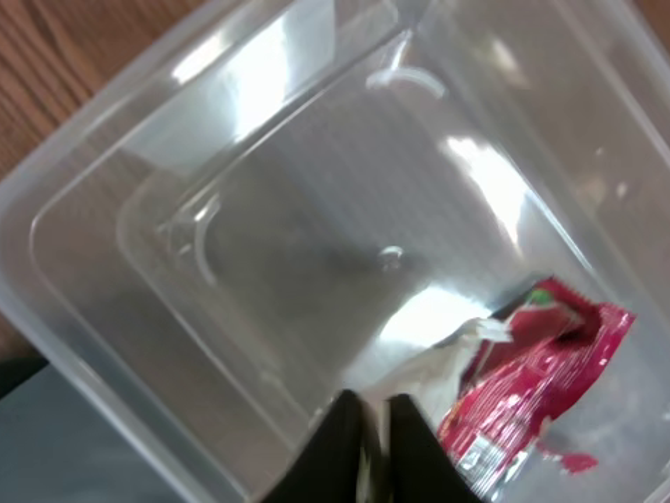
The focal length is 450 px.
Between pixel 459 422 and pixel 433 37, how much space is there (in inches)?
7.44

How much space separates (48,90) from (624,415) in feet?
1.107

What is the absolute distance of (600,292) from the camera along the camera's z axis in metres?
0.235

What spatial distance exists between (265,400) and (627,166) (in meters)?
0.228

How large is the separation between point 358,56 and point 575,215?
14.1cm

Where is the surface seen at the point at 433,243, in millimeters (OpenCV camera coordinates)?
(51, -4, 229)

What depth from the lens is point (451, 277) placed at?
0.757ft

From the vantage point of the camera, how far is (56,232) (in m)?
0.222

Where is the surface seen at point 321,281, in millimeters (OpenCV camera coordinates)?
(-6, 15, 228)

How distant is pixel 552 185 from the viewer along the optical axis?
0.230m

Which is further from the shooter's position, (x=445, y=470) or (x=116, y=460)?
(x=116, y=460)

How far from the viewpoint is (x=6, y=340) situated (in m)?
0.225

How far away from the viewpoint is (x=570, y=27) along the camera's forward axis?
0.226 metres

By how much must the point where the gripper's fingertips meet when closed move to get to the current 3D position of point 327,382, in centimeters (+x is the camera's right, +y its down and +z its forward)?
(-1.1, 3.2, 13.6)

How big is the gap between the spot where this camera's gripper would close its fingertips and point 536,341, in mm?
140

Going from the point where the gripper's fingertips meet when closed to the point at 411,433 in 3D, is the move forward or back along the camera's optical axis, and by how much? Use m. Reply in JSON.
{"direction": "back", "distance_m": 0.022}

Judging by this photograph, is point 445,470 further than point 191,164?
No

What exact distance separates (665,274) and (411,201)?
0.151 metres

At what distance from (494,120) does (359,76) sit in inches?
2.86

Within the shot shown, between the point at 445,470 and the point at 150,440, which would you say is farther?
the point at 150,440

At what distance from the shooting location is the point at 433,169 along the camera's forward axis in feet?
0.746

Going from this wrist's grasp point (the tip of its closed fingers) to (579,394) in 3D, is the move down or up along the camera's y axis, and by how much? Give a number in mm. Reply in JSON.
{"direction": "down", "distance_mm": 33}

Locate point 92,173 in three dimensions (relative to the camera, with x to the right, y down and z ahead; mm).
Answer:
(-112, -36, 221)

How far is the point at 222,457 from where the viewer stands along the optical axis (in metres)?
0.231

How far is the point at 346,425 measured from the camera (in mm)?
77
